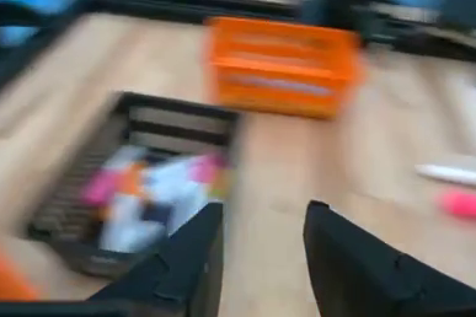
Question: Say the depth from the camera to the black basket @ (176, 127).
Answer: It's 13 in away.

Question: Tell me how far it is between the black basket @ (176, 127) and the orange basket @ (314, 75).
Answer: My estimate is 6 in.

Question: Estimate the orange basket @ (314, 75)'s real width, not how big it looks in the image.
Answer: Something like 6 in.

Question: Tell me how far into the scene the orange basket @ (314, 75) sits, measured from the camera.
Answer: The camera is 15 in from the orange basket @ (314, 75).

